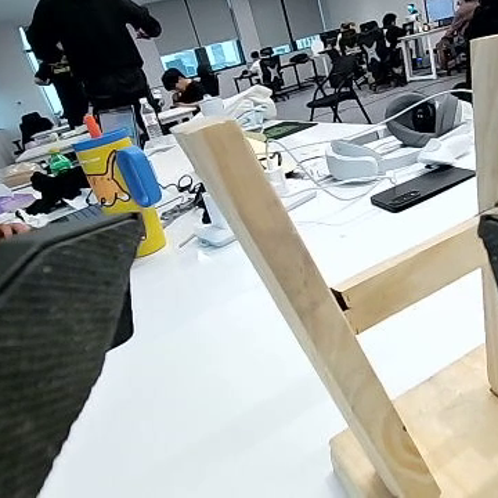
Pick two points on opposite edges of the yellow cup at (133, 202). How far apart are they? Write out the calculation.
True span ≈ 20.6 cm
Edge pixels: (101, 136), (157, 250)
Span in pixels = √((157 − 101)² + (250 − 136)²) = 127 px
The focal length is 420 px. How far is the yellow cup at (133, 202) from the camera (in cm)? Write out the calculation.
Distance = focal length × true span / span in pixels = 420 × 20.6 / 127 = 68.1 cm
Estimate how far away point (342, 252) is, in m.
0.54
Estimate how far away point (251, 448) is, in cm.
29.6
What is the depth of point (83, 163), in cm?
65.6
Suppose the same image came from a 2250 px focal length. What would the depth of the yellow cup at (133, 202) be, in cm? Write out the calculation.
Distance = focal length × true span / span in pixels = 2250 × 20.6 / 127 = 365.0 cm
